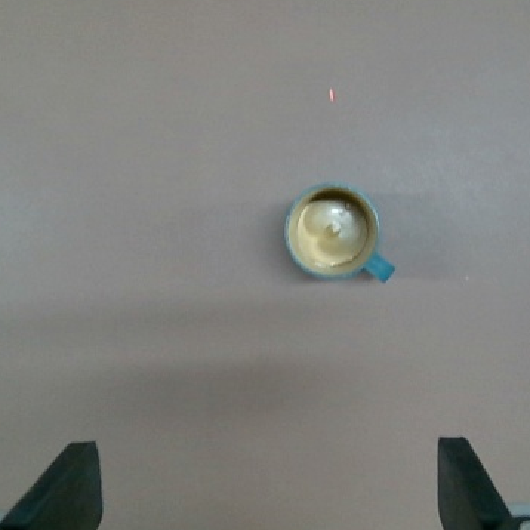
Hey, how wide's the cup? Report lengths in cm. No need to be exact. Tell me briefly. The cup: about 9cm.
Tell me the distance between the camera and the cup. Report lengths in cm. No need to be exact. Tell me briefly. 58cm.
